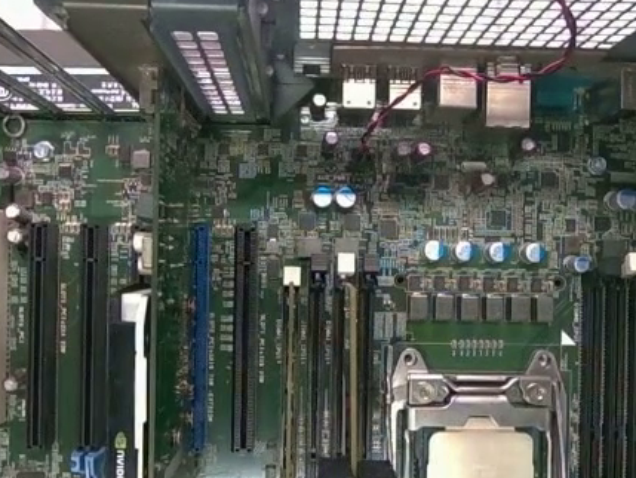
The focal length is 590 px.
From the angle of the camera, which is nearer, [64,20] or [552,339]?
[64,20]

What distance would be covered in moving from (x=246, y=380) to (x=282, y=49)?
128mm

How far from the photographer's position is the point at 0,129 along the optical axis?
0.786ft

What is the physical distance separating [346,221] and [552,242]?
0.285 ft

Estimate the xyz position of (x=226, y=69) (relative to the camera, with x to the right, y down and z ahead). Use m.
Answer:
(-0.027, -0.051, 0.177)

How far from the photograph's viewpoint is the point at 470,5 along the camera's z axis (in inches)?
6.97

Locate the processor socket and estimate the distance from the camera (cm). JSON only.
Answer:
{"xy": [482, 474], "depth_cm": 23.3}

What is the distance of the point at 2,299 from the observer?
231 millimetres

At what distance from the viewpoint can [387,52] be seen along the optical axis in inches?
8.40

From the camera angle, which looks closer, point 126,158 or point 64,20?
point 64,20

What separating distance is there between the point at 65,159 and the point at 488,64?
0.559 ft

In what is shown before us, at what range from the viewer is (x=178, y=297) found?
19.7cm

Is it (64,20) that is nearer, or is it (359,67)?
(64,20)

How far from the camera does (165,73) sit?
6.89 inches

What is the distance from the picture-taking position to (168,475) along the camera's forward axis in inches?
7.22

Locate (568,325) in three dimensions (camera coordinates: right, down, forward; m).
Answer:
(0.105, 0.036, 0.244)

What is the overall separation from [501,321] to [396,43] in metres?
0.118

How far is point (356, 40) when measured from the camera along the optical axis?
0.208 metres
